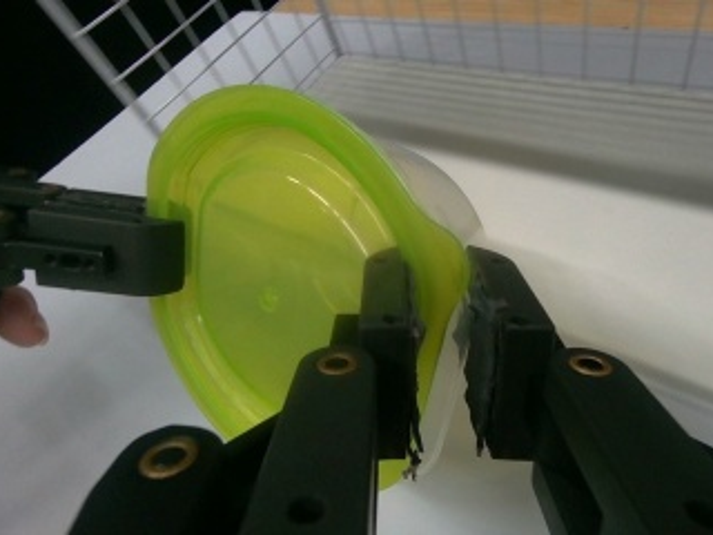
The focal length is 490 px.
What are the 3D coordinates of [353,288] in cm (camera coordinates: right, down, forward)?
(-0.1, 0.5, 12.0)

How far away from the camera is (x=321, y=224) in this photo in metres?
0.125

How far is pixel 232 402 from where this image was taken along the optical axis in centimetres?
16.9

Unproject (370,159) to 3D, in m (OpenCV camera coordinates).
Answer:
(0.003, -0.024, 0.107)

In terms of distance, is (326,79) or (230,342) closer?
(230,342)

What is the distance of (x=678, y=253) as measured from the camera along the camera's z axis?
0.609 ft

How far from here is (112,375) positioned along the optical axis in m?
0.269

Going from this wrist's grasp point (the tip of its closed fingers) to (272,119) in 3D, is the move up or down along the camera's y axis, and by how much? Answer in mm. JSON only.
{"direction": "up", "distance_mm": 44}

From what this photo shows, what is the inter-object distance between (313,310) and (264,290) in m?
0.018

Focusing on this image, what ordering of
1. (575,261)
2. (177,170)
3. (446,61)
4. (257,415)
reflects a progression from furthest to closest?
(446,61), (575,261), (257,415), (177,170)

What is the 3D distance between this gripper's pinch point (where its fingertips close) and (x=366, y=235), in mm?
20

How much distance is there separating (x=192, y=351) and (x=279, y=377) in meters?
0.032

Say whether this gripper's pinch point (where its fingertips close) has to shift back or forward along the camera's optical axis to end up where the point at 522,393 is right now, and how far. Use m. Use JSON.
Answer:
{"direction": "back", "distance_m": 0.036}

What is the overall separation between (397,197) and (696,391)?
0.434 feet

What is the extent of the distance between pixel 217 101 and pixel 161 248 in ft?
0.136

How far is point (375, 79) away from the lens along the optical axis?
334 mm

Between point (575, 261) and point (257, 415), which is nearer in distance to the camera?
point (257, 415)

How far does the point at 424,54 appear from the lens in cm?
33.1

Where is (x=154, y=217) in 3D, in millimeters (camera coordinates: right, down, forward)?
(-57, -14, 142)

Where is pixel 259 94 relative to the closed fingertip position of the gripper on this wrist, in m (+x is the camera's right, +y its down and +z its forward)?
(-0.040, -0.050, 0.012)

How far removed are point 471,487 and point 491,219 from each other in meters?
0.119

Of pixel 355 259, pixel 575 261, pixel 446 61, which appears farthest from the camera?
pixel 446 61

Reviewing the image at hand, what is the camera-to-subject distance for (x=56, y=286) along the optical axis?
0.449ft

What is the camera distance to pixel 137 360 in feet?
0.885

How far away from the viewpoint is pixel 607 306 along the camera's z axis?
0.183m

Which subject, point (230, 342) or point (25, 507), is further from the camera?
point (25, 507)

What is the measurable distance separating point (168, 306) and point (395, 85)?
0.741 ft
